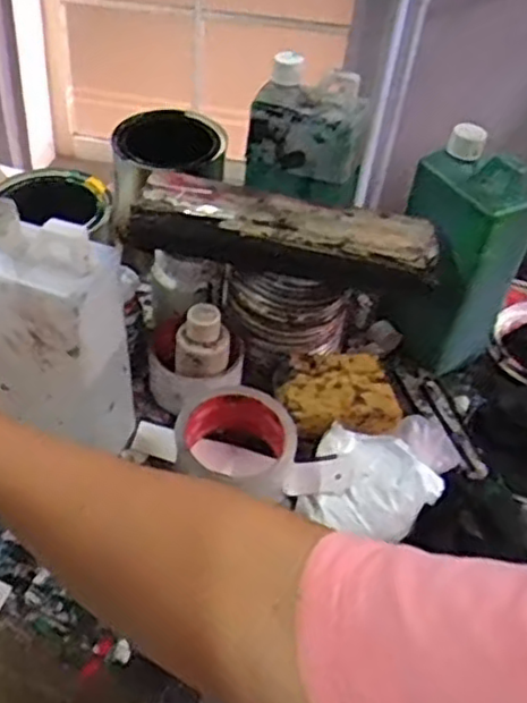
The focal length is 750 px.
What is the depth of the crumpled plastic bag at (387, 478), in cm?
56.8
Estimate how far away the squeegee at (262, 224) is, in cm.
62.2
